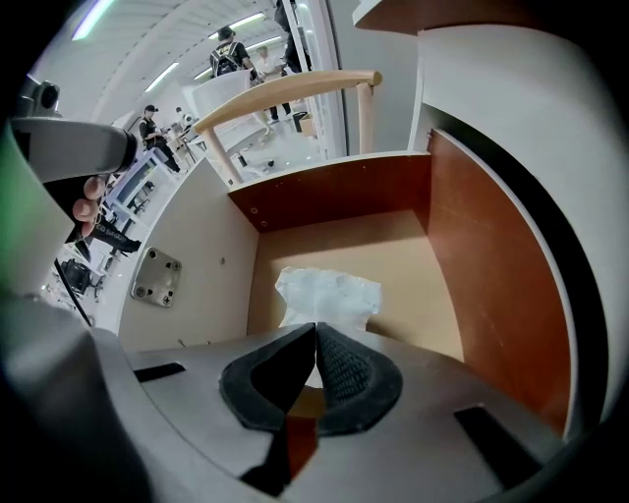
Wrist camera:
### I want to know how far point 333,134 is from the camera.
Somewhere near 451 mm.

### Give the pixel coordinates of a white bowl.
There isn't a white bowl in this view.

